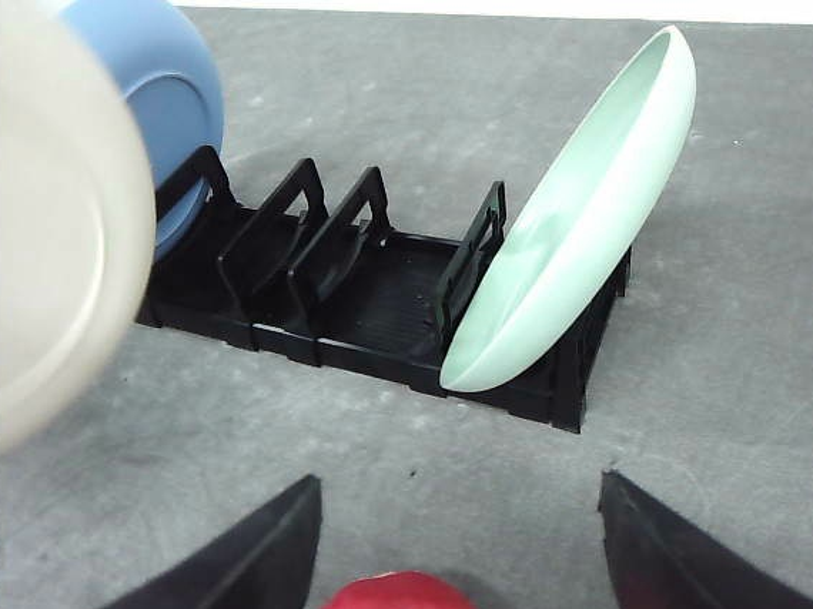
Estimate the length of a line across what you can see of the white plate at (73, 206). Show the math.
Physical span ≈ 14.6 cm
Edge pixels: (73, 37), (73, 397)
Apparent span = 397 - 37 = 360 px
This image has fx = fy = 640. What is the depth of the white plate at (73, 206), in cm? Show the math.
Depth = focal length · physical span / apparent span = 640 · 14.6 / 360 = 26.0 cm
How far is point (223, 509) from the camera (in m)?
0.354
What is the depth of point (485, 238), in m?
0.402
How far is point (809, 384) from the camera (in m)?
0.351
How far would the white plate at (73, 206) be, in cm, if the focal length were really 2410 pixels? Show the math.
Depth = focal length · physical span / apparent span = 2410 · 14.6 / 360 = 97.7 cm
